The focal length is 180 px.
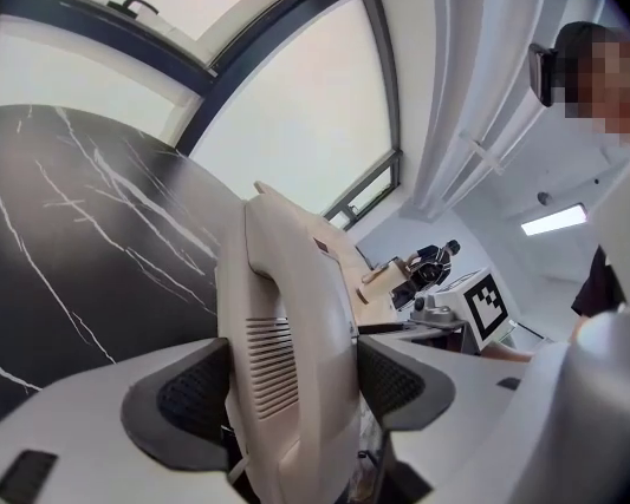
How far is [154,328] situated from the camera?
12.3cm

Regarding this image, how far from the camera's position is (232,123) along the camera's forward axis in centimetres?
66.6

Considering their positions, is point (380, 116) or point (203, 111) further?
point (380, 116)

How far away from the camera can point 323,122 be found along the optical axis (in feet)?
3.22

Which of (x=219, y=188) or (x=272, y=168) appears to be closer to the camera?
(x=219, y=188)

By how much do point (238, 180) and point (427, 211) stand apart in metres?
3.31

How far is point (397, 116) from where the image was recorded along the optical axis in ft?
4.06

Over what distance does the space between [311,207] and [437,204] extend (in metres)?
2.07

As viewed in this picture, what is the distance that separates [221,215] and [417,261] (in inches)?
89.25

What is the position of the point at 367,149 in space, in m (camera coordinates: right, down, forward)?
(0.491, -0.937, 1.492)

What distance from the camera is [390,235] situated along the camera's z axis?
3.37 m

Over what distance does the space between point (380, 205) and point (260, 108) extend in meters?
2.28

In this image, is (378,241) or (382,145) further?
(378,241)

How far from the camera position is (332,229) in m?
1.16

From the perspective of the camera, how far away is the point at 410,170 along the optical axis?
1.89 metres

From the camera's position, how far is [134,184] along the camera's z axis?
0.18 metres

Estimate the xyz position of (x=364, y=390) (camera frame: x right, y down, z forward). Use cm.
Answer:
(2.6, 6.9, 7.6)

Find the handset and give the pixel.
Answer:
[325, 359]
